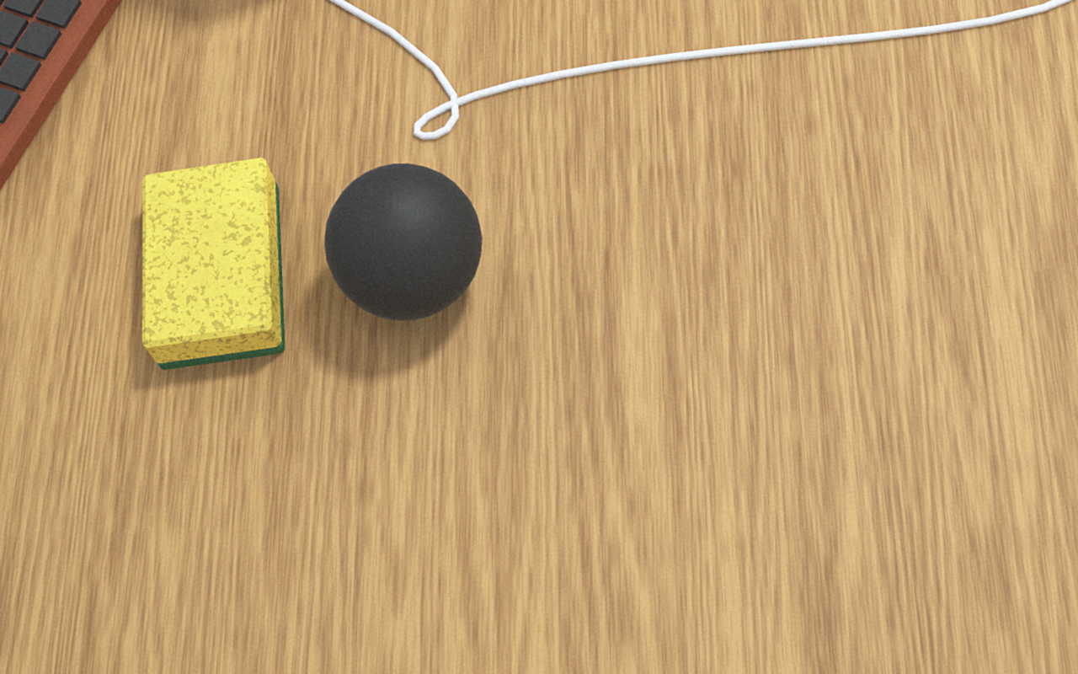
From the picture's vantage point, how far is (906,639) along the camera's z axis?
2.146 ft

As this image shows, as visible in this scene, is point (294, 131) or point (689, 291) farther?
point (294, 131)

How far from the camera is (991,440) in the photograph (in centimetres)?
68.5

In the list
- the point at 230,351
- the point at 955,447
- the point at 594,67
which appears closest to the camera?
the point at 955,447

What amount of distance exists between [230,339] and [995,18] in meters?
0.372

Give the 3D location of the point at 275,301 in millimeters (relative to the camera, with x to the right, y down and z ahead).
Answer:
(-114, -15, 731)

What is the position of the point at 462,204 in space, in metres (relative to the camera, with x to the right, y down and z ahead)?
(-0.032, -0.055, 0.701)

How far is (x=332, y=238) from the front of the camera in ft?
2.290

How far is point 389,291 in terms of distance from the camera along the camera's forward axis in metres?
0.691

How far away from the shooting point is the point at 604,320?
727 mm

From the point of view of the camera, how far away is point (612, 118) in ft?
2.529

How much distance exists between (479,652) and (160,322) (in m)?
0.197

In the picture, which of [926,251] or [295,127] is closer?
[926,251]

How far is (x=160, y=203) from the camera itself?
0.746m

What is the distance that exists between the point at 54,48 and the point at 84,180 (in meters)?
0.070

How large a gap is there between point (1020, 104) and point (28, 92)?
457mm

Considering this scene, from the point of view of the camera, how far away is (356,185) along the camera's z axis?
0.700 meters
